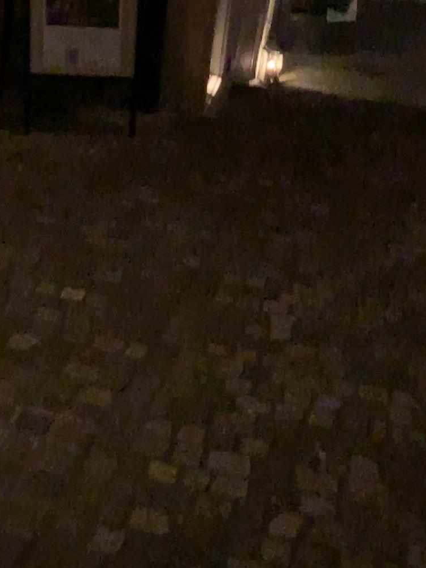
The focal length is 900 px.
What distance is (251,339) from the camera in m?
2.90

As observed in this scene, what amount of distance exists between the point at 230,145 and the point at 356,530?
3.06 metres

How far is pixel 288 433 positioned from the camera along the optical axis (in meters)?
2.42

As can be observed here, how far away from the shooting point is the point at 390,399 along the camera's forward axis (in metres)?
2.65

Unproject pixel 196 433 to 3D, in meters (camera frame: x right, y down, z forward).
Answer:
(-0.04, 0.40, 2.36)

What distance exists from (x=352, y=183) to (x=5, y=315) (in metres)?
2.31

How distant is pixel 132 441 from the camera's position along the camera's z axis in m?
2.30

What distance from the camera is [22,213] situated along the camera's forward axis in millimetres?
3607

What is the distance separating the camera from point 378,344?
2985 millimetres

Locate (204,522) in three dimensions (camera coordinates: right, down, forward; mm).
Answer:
(-18, 544, 2028)

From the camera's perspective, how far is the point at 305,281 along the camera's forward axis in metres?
3.40

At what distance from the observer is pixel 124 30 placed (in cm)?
473

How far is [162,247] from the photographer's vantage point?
3.51 meters

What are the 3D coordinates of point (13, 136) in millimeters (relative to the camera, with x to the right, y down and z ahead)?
(-995, -735, 4499)
